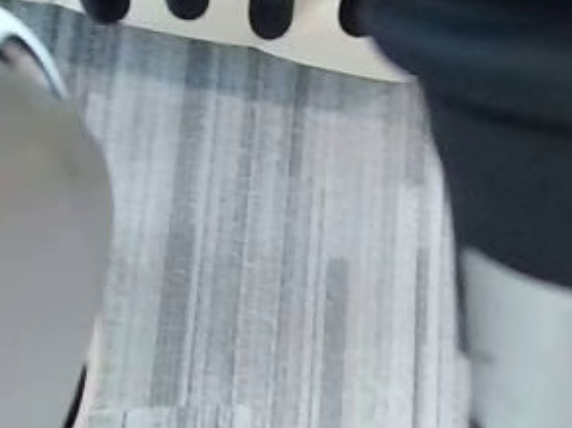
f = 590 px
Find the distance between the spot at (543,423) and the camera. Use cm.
~10.9cm
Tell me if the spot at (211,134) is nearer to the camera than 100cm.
yes
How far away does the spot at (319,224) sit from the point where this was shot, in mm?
~669mm
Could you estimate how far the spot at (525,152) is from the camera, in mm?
~80mm
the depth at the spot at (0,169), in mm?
~131mm
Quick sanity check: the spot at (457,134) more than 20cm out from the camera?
no
